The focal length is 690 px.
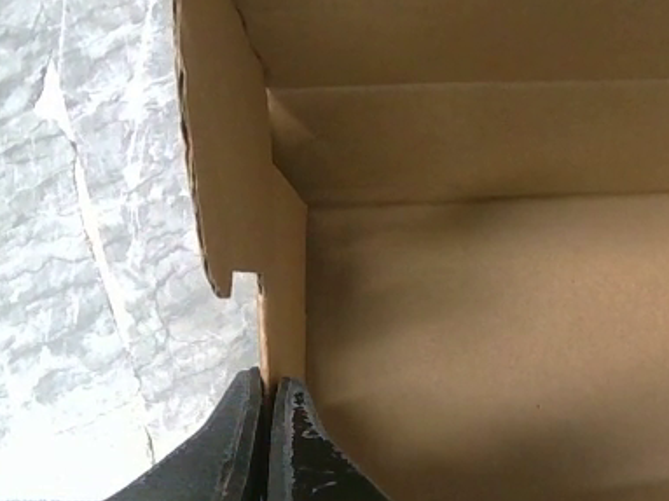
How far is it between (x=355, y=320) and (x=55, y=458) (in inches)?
3.72

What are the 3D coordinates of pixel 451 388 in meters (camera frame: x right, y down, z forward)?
(0.031, 0.037, 0.183)

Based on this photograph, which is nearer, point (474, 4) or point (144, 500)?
point (144, 500)

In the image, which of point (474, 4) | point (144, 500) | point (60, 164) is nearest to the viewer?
point (144, 500)

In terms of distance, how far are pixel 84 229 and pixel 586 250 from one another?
147 mm

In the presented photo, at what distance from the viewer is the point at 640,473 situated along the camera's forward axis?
0.179 m

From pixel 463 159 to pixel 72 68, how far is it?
0.135 meters

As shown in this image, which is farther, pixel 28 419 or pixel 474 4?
pixel 28 419

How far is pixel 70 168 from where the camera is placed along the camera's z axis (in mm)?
215

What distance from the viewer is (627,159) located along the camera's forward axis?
0.174m

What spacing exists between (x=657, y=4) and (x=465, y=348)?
9.6 centimetres

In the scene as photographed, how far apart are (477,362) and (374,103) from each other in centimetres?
7.8

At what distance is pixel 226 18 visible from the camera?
11.3cm

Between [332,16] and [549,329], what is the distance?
0.357 feet

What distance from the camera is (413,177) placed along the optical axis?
0.179 m

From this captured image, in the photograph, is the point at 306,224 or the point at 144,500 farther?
the point at 306,224

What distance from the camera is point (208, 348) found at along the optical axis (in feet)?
0.646

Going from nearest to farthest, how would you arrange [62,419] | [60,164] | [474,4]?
[474,4] < [62,419] < [60,164]

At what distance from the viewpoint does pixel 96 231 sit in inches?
8.20

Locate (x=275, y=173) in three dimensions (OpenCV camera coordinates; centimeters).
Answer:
(-1.4, -1.8, 16.0)

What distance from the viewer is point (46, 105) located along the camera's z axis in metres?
0.222

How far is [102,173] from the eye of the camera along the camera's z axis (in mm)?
214

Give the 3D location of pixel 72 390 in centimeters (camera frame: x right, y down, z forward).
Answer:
(-7.7, 4.1, 19.3)
